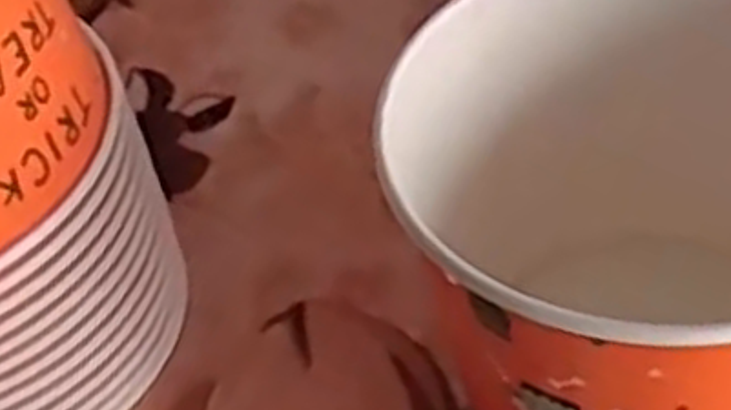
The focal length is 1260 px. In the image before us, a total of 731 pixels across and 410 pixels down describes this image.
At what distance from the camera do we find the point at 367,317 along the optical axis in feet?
1.598

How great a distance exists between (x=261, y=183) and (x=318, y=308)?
0.251 ft

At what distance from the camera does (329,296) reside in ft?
1.633

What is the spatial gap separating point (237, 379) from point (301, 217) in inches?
3.15

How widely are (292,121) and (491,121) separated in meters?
0.174

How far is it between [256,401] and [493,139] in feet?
0.444

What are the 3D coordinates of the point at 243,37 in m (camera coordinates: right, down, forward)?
(-0.059, -0.082, 0.626)

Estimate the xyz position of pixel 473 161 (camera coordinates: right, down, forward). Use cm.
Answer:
(3.6, -1.5, 42.2)

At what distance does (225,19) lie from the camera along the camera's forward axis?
0.642 metres

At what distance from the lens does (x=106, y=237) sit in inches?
18.20

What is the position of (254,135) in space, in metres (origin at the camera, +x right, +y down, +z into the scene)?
(-0.049, -0.031, 0.572)

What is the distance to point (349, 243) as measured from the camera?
0.511 metres

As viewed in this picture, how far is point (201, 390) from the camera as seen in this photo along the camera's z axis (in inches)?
18.73

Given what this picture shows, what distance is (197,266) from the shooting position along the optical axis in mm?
520

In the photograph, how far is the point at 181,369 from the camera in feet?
1.588

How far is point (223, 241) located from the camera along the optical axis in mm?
528
